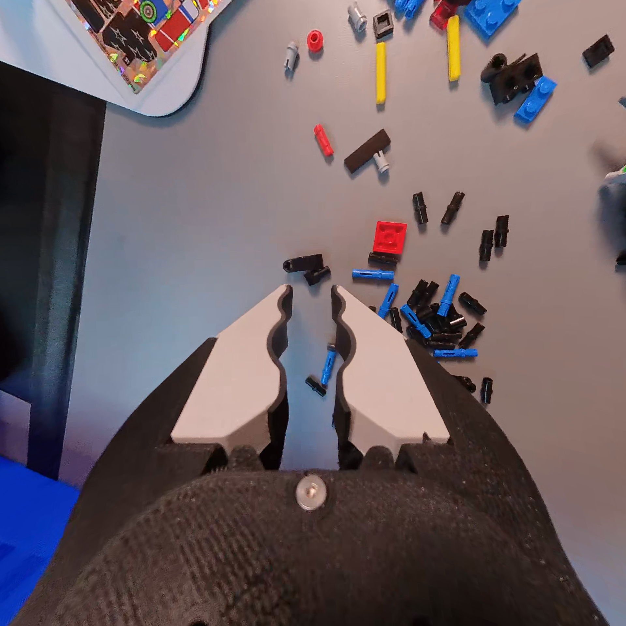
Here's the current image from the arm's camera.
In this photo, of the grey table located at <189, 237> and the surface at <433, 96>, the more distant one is the grey table located at <189, 237>.
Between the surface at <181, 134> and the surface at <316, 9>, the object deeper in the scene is the surface at <181, 134>.
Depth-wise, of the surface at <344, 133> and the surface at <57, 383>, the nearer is the surface at <344, 133>.
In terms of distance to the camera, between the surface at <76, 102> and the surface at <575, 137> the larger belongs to the surface at <76, 102>.
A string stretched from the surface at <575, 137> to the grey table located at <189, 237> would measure 21 centimetres.
